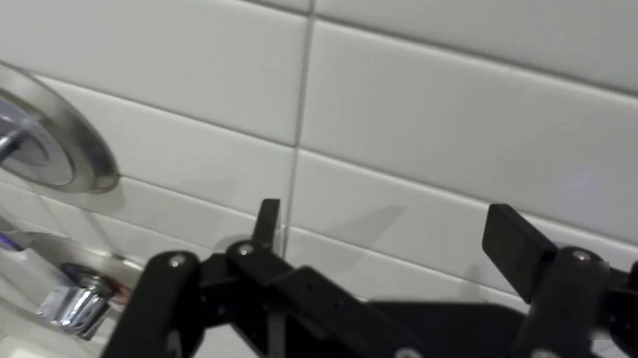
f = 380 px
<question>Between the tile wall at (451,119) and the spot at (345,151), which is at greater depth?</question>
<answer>The spot at (345,151) is deeper.</answer>
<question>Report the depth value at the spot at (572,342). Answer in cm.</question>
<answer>The camera is 7.4 cm from the spot at (572,342).</answer>
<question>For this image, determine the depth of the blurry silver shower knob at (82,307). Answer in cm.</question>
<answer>42.7 cm from the camera.</answer>
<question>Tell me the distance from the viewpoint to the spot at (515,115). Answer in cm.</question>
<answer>Its depth is about 18.1 cm.</answer>
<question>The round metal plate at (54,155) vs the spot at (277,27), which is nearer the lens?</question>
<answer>The spot at (277,27) is closest.</answer>
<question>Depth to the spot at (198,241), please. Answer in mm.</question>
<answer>About 322 mm from the camera.</answer>
